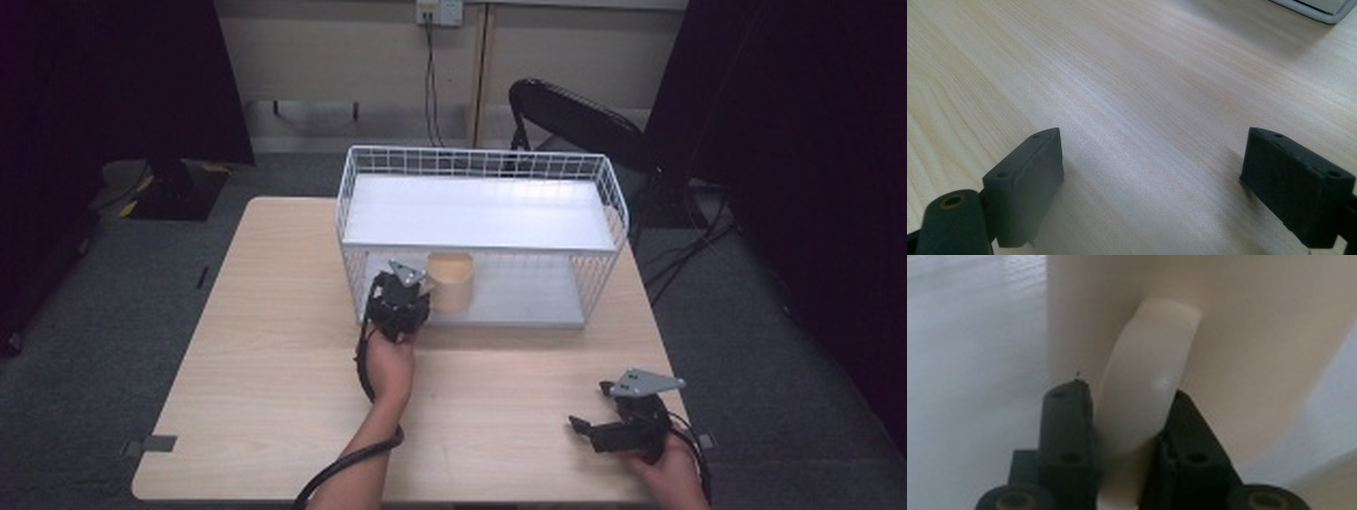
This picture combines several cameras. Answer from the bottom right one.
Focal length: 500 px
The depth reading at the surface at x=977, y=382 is seventeen centimetres.
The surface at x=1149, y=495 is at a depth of nine centimetres.
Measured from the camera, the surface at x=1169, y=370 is eight centimetres away.
